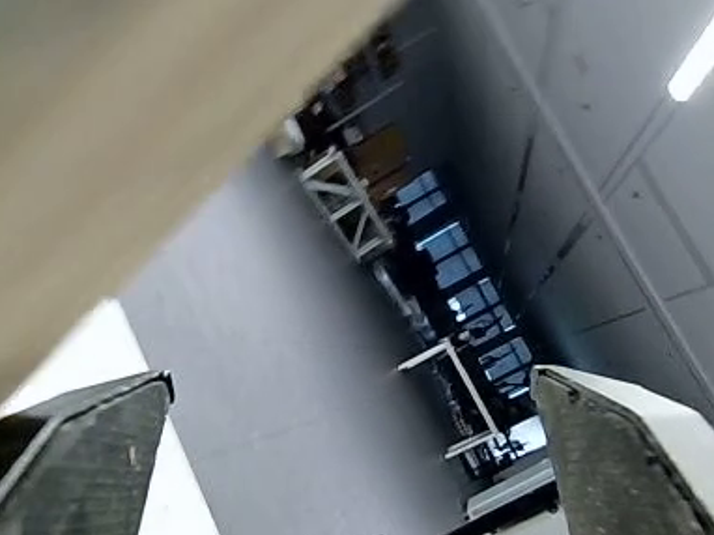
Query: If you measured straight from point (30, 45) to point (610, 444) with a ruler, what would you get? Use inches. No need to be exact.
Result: 3
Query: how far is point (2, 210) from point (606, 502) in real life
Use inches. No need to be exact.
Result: 3
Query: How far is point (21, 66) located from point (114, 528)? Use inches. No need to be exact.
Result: 3
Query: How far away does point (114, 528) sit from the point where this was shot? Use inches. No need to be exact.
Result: 3
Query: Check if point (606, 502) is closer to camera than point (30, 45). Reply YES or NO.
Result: NO
